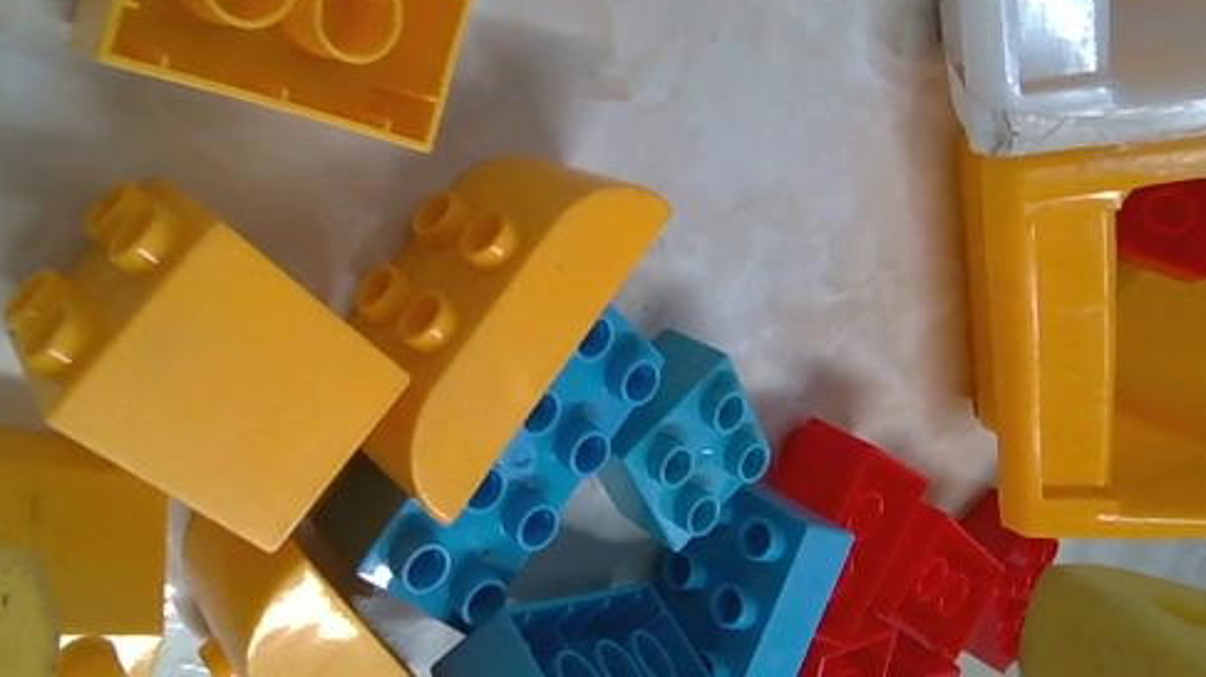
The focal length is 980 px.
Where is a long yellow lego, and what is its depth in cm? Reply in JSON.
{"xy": [182, 358], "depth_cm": 12.2}
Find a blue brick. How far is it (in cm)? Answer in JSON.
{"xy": [688, 450], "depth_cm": 19.3}
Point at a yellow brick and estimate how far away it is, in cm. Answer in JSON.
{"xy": [524, 251], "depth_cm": 15.1}
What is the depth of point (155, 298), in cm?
11.9
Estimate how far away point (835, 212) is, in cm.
23.8
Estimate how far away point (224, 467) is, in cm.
12.9
